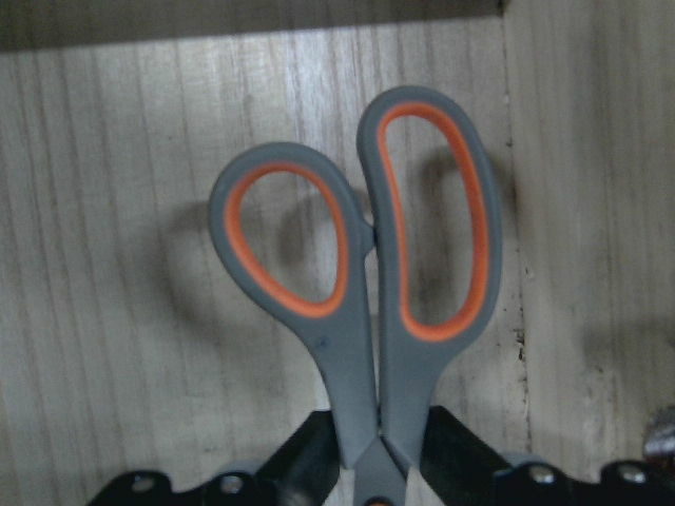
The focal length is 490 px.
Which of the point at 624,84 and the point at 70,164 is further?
the point at 70,164

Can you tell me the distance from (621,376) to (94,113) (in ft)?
0.584

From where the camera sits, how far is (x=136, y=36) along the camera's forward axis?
159 mm

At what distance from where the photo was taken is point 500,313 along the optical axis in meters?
0.176

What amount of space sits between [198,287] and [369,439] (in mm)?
78

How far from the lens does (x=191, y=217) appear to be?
0.165 m

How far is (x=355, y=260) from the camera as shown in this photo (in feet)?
0.418

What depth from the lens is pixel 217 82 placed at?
162 millimetres

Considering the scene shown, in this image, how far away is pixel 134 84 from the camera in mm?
160

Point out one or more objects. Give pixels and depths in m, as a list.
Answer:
- drawer floor (126, 212): 0.163 m
- scissors (359, 274): 0.127 m

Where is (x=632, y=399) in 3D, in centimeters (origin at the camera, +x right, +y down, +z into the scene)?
(7.8, 3.9, 13.0)

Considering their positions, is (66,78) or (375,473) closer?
(375,473)

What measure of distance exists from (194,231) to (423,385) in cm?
9.0

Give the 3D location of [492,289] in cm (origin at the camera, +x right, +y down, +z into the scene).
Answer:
(4.3, 1.0, 13.9)

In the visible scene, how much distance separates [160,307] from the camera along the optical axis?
16.7cm

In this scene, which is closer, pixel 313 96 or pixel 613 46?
pixel 613 46

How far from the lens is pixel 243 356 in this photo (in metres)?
0.171
